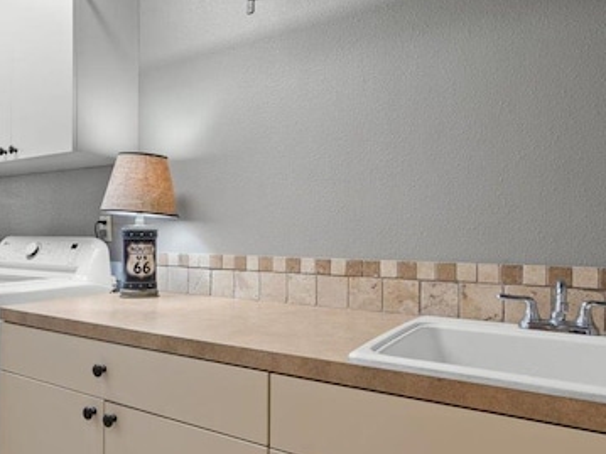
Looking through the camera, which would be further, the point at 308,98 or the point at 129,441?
the point at 308,98

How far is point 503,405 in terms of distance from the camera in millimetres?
802

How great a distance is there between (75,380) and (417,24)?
54.2 inches

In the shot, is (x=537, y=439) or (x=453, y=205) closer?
(x=537, y=439)

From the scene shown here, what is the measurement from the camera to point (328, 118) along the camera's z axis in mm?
1625

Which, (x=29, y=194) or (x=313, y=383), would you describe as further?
(x=29, y=194)

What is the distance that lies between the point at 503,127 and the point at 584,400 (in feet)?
2.74

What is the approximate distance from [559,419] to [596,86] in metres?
0.89

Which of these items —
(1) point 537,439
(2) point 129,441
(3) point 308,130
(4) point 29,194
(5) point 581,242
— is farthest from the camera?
(4) point 29,194

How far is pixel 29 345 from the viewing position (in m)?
1.28

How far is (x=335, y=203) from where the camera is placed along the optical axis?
1.61 metres

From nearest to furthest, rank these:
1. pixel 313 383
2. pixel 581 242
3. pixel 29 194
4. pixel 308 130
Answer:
pixel 313 383
pixel 581 242
pixel 308 130
pixel 29 194

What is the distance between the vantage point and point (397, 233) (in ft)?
5.03

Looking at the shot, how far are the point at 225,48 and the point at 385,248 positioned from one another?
3.05ft

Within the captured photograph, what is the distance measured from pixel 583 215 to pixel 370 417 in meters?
0.81

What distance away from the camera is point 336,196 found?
5.28 ft

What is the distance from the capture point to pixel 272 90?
171 cm

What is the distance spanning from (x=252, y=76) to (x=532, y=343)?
1173 millimetres

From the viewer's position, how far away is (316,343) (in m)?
1.06

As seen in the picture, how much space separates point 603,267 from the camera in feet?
4.35

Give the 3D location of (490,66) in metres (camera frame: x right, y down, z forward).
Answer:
(0.48, -0.43, 1.43)

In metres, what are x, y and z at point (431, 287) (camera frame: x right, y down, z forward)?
(0.35, 0.17, 1.47)

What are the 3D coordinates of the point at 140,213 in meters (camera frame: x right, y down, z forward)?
(-0.57, -0.05, 1.66)
